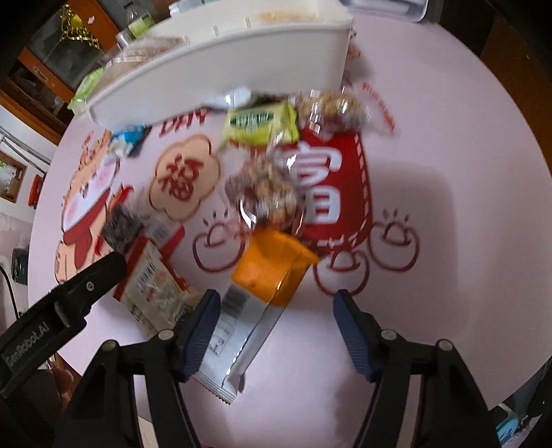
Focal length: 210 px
the point at 165,239 distance to camera ... 6.2 inches
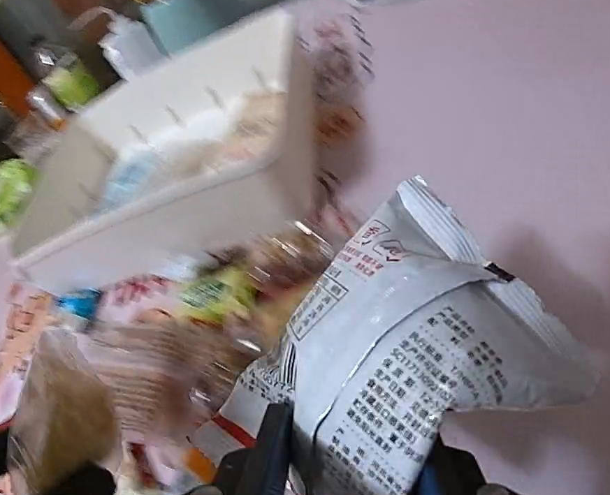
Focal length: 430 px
the point at 207,273 distance to camera ... 12.0 inches
